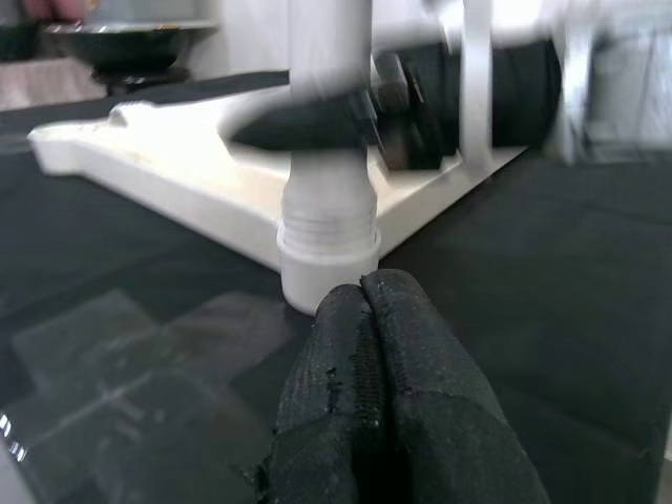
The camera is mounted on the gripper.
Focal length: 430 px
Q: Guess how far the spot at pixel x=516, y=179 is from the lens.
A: Somewhere near 38.3 cm.
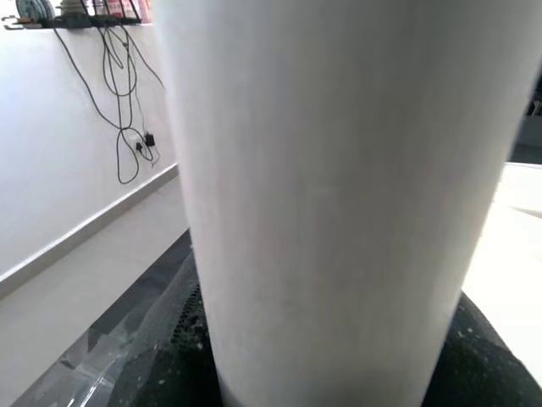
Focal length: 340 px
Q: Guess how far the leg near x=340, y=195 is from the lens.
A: Somewhere near 4.3 cm.
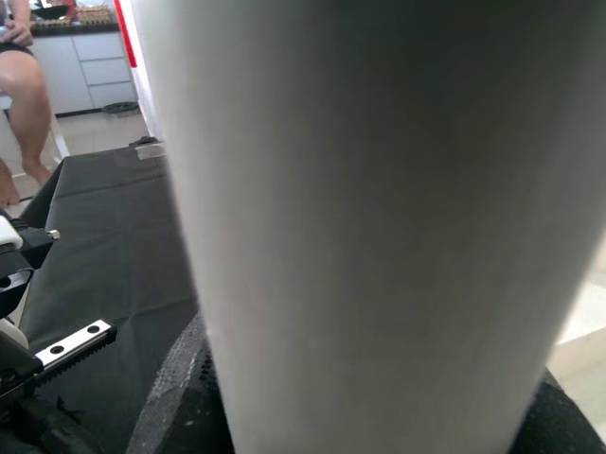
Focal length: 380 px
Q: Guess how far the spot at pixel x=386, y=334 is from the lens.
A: Somewhere near 5.1 cm.
